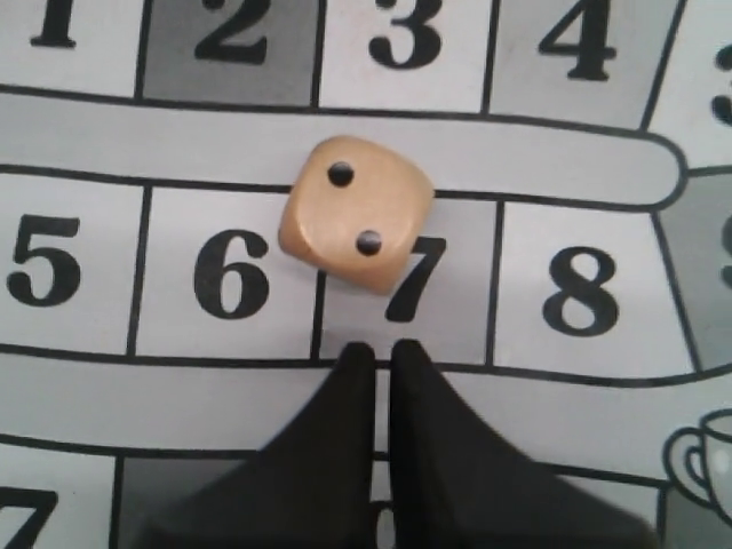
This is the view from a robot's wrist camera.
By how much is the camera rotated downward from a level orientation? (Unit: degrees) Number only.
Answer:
89
